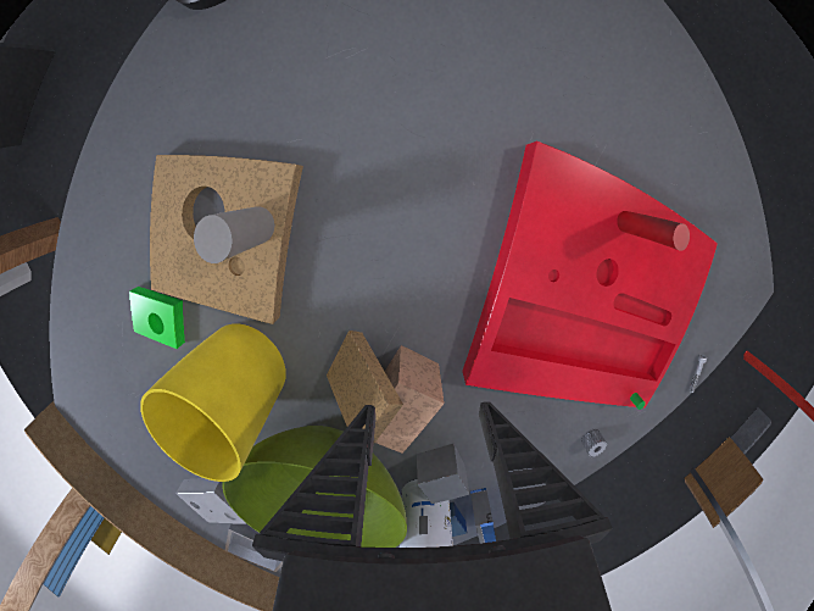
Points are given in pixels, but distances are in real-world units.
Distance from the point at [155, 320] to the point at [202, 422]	4.5 inches
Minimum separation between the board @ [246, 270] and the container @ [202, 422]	0.6 inches
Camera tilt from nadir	21 degrees
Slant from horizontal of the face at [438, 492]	0 degrees
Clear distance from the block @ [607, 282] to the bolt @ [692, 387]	3.0 inches
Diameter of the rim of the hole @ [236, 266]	0.6 inches
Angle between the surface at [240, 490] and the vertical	14 degrees
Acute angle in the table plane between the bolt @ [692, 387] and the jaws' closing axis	82 degrees
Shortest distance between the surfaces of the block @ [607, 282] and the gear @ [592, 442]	1.9 inches
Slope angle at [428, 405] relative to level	1 degree
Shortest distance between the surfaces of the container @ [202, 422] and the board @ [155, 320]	1.2 inches
